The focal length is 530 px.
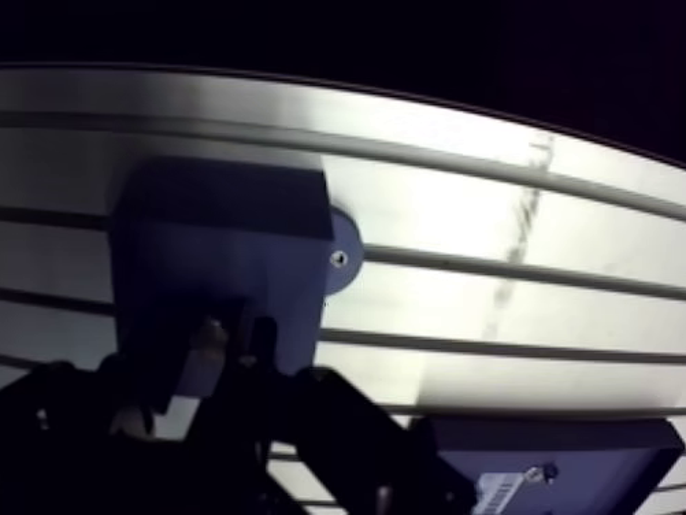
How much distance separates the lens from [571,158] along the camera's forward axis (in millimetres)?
232

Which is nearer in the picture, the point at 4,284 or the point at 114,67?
the point at 114,67

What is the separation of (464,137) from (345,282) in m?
0.09

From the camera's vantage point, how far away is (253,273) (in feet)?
0.56

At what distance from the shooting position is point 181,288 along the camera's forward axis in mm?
169

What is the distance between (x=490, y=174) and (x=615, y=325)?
0.13 metres

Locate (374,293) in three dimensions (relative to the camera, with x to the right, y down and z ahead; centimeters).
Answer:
(1.6, 1.8, 25.9)

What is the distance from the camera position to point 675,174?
0.785 feet

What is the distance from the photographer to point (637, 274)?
0.876ft

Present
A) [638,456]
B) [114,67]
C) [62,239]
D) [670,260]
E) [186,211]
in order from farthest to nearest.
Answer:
[638,456]
[670,260]
[62,239]
[114,67]
[186,211]

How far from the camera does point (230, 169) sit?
0.695ft

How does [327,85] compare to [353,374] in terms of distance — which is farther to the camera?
[353,374]

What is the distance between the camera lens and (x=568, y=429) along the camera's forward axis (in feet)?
1.02

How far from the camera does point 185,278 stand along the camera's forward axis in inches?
6.62

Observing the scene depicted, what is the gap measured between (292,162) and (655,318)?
23.9 cm

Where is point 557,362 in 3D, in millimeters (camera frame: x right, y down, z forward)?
(130, 62, 293)

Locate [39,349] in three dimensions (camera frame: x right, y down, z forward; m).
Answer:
(-0.175, 0.053, 0.263)

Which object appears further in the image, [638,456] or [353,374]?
[638,456]

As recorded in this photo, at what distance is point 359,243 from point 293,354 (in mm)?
71

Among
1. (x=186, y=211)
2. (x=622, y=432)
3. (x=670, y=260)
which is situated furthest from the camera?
(x=622, y=432)

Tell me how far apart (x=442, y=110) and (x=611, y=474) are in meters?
0.32

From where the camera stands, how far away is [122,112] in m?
0.21

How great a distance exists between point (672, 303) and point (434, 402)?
0.538 feet
